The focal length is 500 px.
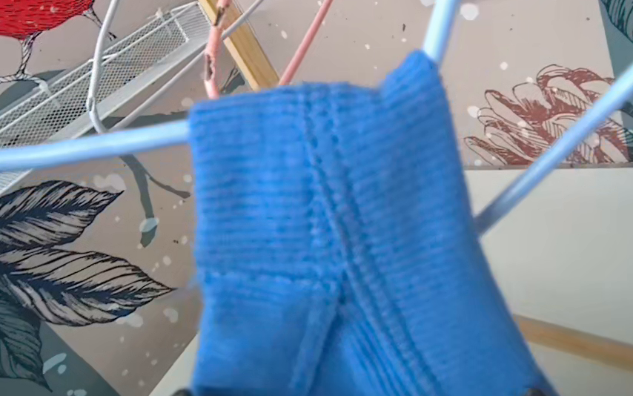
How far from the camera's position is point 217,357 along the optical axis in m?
0.105

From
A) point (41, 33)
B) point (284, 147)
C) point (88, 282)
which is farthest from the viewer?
point (88, 282)

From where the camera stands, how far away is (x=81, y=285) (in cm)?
71.7

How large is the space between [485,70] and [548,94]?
0.285 ft

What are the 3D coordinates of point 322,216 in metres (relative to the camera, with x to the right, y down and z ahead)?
(0.001, 0.003, 0.094)

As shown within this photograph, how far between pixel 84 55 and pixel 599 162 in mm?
708

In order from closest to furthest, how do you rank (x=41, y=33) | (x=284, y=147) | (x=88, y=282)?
(x=284, y=147) < (x=41, y=33) < (x=88, y=282)

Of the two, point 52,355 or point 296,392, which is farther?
point 52,355

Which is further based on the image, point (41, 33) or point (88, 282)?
point (88, 282)

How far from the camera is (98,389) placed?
29.11 inches

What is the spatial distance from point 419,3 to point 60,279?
58.7cm

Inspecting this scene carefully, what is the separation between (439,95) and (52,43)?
2.331ft

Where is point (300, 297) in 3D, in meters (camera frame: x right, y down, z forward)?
(-0.003, 0.017, 0.100)

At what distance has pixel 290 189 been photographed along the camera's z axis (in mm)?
94

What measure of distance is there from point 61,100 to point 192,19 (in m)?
0.216

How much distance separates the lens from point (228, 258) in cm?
9.9

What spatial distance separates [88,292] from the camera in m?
0.723

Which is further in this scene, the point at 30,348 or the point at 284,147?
the point at 30,348

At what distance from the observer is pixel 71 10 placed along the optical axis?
0.683m

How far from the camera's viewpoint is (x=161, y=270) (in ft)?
2.607

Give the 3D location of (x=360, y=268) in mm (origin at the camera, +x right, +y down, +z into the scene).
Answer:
(9, 12, 97)

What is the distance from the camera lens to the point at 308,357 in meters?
0.104

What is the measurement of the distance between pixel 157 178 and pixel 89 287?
166 mm
